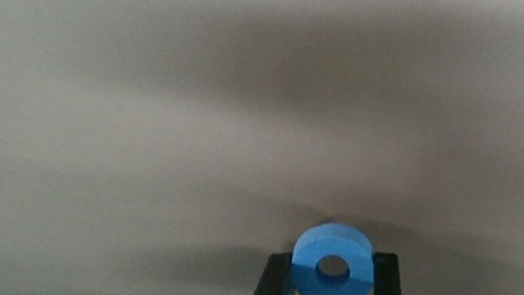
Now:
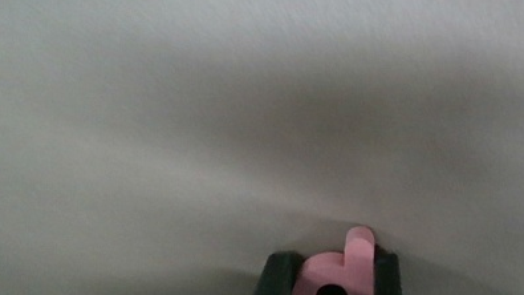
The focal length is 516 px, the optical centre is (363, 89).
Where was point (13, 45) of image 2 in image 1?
out of view
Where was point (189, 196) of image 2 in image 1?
[473, 1]
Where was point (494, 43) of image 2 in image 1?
out of view
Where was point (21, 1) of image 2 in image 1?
out of view
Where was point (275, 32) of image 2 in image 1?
out of view
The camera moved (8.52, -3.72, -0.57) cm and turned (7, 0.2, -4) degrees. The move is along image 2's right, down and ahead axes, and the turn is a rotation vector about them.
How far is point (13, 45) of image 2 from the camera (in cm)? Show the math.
Match in image 1: out of view, so can't triangulate
Estimated depth: about 14.9 cm
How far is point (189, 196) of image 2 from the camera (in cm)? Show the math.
Match in image 1: (473, 1)
Lens distortion: small
Without the rotation = (473, 1) rotated by (-7, -0.2, 4) degrees = (473, 73)
Parallax in x = 473 - 189 = 284 px
Pixels from centre = 473 - 363 = 110 px
Depth = (focal length * move right - pixels from centre * move ahead) / parallax = (516 * 8.52 - 110 * (-0.57)) / 284 = (4396.32 - (-62.7)) / 284 = 4459.02 / 284 = 15.7 cm
